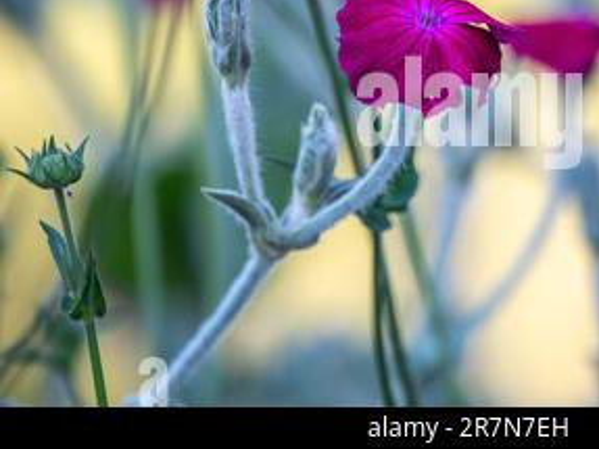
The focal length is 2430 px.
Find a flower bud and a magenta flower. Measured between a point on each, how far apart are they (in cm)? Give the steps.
Flower bud: pixel (228, 24), depth ≈ 41.6 cm
Magenta flower: pixel (416, 42), depth ≈ 42.3 cm
Offset across the image ≈ 3.2 cm
Depth offset = 42.3 - 41.6 = 0.7 cm
Distance = √(offset across the image² + depth offset²) = √(3.2² + 0.7²) = 3.3 cm
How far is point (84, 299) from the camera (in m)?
0.42
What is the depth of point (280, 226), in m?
0.42
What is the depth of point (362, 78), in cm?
41.5
